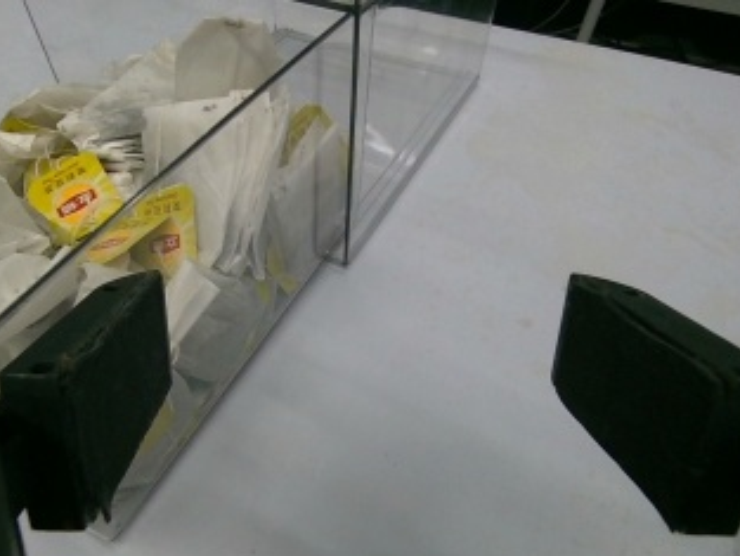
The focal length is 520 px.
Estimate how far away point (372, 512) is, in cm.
16.2
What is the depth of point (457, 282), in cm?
22.1
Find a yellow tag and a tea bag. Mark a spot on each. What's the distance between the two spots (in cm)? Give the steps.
Yellow tag: pixel (72, 195), depth ≈ 18.2 cm
Tea bag: pixel (228, 57), depth ≈ 18.2 cm
Offset in the image plane ≈ 7.4 cm
Depth offset = 18.2 - 18.2 = 0.0 cm
Straight-line distance = √(offset in the image plane² + depth offset²) = √(7.4² + 0.0²) = 7.4 cm
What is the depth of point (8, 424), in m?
0.063
